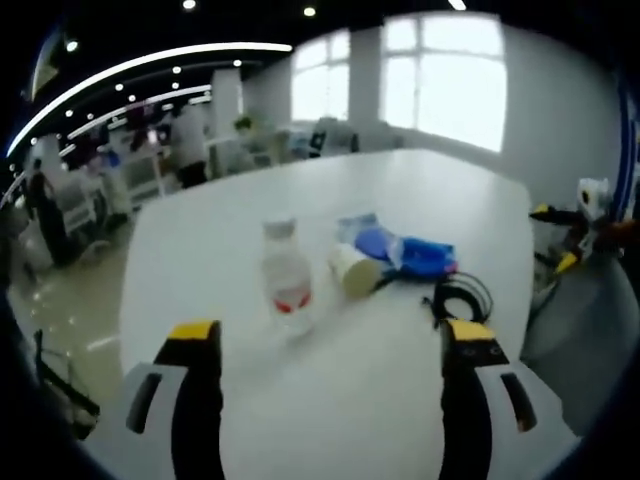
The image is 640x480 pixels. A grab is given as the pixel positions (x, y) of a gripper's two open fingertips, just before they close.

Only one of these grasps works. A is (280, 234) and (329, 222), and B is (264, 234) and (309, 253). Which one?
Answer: B

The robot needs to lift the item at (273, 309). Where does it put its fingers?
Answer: [[252, 256], [309, 240]]

